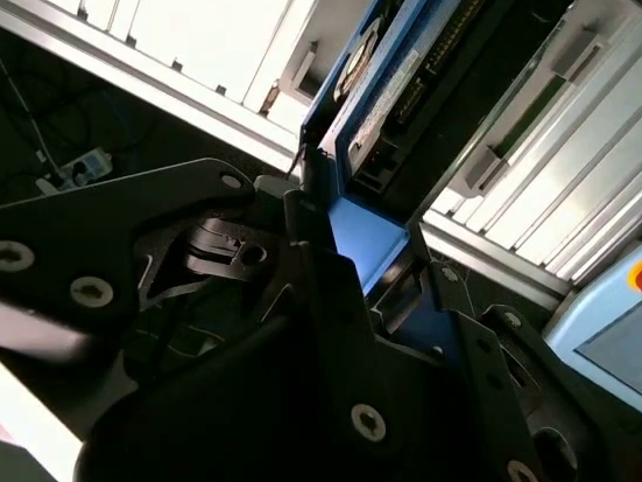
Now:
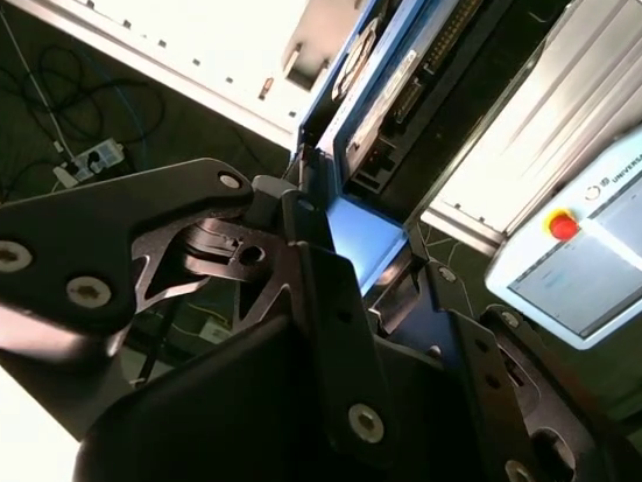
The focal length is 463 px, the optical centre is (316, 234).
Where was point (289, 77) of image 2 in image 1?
[301, 87]
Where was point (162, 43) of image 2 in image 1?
[131, 42]
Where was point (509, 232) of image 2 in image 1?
[577, 281]
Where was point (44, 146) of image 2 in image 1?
[25, 156]
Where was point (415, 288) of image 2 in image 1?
moved
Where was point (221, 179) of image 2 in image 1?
on the gripper
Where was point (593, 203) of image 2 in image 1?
out of view
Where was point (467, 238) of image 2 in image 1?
[523, 288]
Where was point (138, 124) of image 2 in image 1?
[127, 132]
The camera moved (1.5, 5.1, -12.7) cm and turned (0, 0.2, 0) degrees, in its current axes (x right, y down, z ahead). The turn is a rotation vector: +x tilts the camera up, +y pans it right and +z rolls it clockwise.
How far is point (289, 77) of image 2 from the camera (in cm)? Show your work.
In image 1: (301, 87)
Lens distortion: small
Without the rotation = (301, 87) rotated by (0, -0.2, 0) degrees = (299, 87)
Shift in x = 299 - 289 = 10 px
Pixels from centre = 299 - 316 = -17 px
Depth = (focal length × move right - pixels from centre × move ahead) / shift = (463 × 1.5 - (-17) × (-12.7)) / 10 = (694.5 - 215.9) / 10 = 478.6 / 10 = 47.9 cm
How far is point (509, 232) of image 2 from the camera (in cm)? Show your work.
In image 1: (577, 281)
Lens distortion: small
Without the rotation = (577, 281) rotated by (0, -0.2, 0) degrees = (575, 281)
Shift in x = 575 - 509 = 66 px
Pixels from centre = 575 - 316 = 259 px
Depth = (focal length × move right - pixels from centre × move ahead) / shift = (463 × 1.5 - 259 × (-12.7)) / 66 = (694.5 - (-3289.3)) / 66 = 3983.8 / 66 = 60.4 cm
